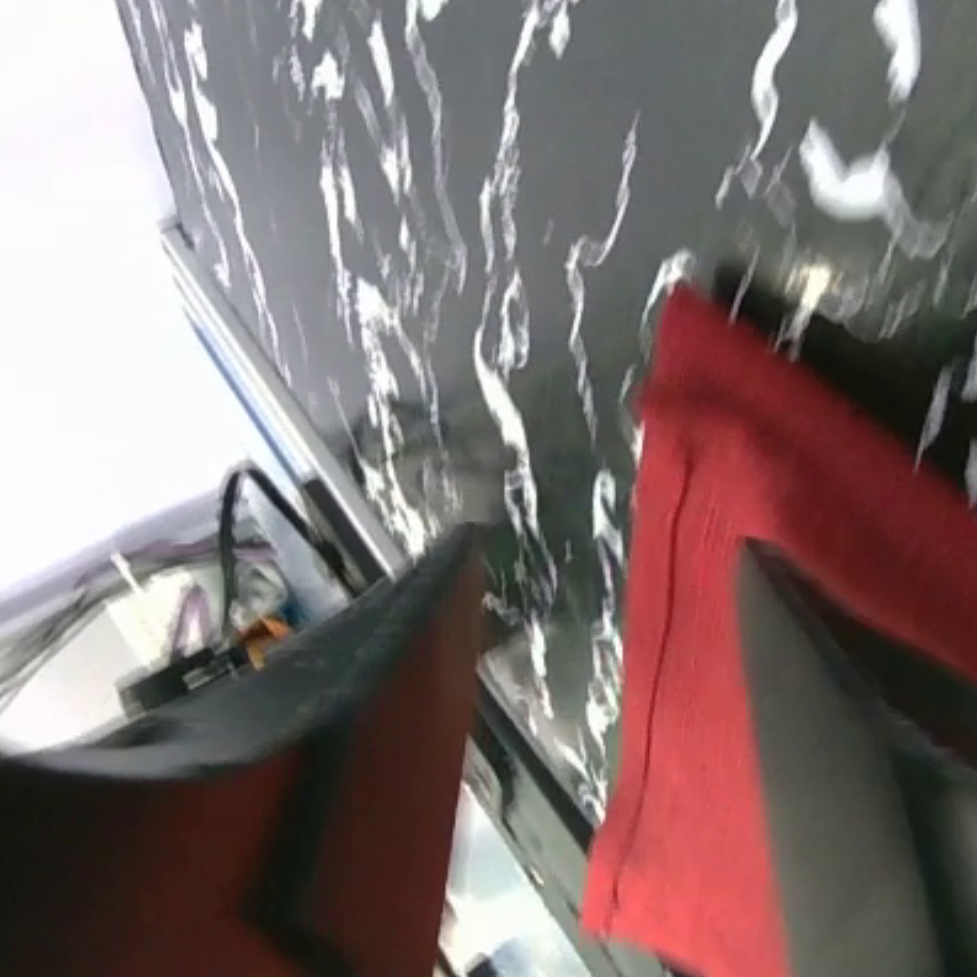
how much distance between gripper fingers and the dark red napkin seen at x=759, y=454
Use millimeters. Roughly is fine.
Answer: From the end effector fingertips to the dark red napkin it is 29 mm.
